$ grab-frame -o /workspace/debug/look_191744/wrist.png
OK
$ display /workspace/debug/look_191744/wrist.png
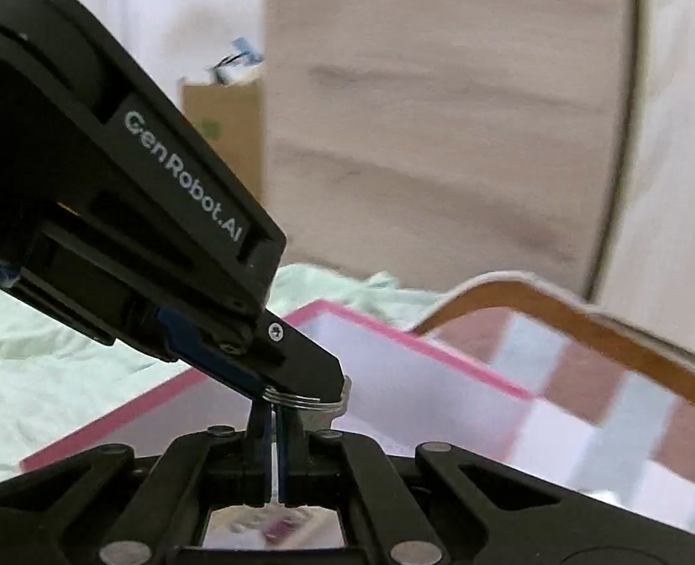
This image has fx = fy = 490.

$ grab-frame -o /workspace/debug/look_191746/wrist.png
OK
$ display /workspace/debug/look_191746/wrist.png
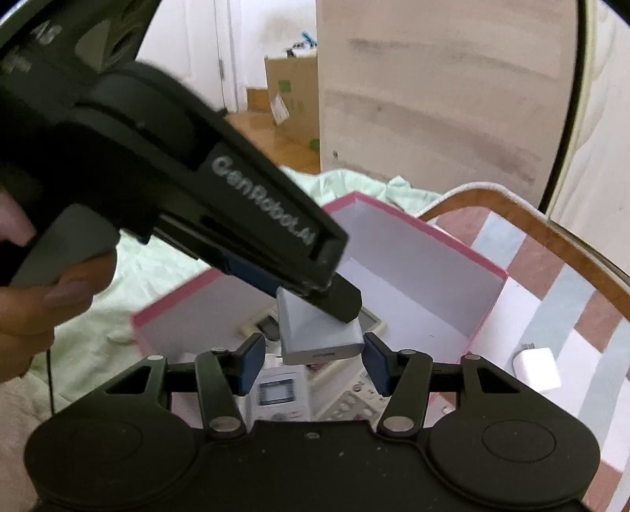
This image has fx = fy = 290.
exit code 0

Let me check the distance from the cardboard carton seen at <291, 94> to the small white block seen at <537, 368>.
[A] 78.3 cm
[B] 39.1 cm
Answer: [A]
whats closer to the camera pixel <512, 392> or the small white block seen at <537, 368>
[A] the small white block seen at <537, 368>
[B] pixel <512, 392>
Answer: [B]
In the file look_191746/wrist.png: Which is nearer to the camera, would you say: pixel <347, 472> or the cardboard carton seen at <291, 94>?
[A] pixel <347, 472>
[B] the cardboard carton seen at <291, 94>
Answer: [A]
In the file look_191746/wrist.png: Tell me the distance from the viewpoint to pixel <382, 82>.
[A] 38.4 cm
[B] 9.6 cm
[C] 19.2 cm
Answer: [A]
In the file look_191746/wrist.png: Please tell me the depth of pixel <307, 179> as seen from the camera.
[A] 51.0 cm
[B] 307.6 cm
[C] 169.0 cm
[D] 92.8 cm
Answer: [A]
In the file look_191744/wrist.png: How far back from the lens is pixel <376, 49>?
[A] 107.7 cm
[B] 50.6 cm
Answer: [B]
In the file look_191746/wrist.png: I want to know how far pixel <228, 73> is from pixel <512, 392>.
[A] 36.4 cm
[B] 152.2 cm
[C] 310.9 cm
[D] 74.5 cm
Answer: [B]
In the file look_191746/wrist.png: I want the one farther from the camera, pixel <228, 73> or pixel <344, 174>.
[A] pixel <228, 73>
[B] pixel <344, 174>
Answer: [A]
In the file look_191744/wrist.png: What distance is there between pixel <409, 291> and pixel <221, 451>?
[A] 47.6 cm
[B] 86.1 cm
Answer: [A]
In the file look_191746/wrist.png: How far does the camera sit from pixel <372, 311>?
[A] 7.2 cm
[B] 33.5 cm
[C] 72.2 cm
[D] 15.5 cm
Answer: [B]
